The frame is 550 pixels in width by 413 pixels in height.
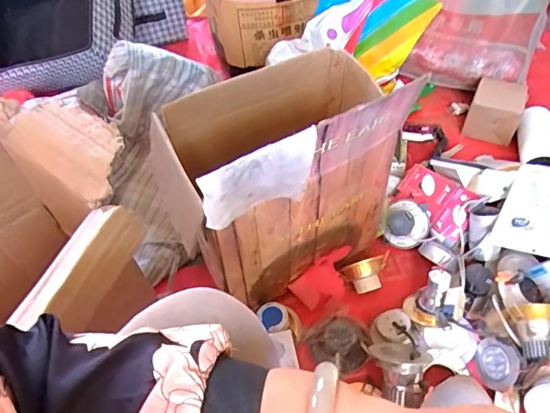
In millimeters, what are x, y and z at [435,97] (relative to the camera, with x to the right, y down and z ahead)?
(429, -291, 1238)

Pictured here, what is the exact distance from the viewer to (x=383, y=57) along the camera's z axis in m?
1.204

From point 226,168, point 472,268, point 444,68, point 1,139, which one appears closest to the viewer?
point 226,168

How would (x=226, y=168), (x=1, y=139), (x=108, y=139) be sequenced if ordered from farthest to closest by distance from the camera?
(x=1, y=139) → (x=108, y=139) → (x=226, y=168)

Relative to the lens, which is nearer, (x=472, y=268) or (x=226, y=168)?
(x=226, y=168)

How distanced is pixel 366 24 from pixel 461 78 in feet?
0.911

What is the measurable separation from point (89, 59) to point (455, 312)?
98.5 cm

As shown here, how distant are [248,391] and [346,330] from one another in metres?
0.574

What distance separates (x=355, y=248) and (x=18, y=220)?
0.579 m

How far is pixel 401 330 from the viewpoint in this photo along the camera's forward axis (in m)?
0.795

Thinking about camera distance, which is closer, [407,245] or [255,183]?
[255,183]

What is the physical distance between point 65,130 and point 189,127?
0.246 meters

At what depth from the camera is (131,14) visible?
51.51 inches

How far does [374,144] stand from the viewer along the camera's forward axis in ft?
2.083

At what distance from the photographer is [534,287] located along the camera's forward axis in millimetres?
783

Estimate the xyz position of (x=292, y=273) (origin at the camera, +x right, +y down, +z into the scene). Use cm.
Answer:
(3.0, 11.5, 80.0)

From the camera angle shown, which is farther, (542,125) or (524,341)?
(542,125)

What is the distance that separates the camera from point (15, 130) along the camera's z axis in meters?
0.599

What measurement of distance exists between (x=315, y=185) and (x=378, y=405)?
39.1cm

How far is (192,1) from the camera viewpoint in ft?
5.096

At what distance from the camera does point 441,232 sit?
0.904 metres

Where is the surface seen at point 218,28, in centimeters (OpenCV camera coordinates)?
(-14.9, -47.2, 122.4)

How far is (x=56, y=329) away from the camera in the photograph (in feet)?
0.945
